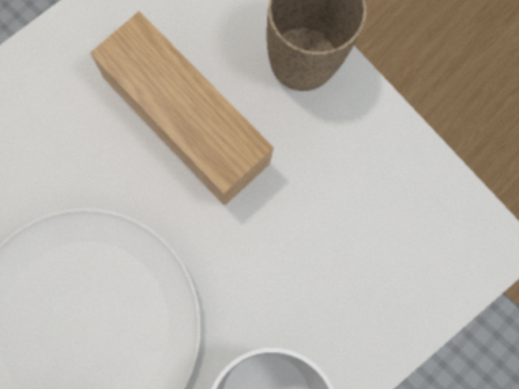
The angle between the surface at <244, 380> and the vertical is 90 degrees.
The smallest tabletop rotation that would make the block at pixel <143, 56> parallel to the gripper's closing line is 47 degrees.
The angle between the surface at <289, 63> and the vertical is 2 degrees.
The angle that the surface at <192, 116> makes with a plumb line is 90 degrees.
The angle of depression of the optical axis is 79 degrees.
